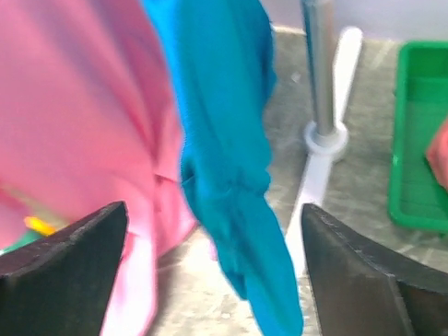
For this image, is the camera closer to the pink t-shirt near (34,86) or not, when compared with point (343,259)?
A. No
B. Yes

A. No

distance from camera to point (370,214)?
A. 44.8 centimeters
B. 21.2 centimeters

A. 44.8 centimeters

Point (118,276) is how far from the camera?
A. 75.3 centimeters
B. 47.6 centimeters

B. 47.6 centimeters

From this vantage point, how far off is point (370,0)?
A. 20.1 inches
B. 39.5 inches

A. 20.1 inches

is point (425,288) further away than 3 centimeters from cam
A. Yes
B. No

A. Yes

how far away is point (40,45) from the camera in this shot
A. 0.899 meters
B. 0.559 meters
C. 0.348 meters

C. 0.348 meters

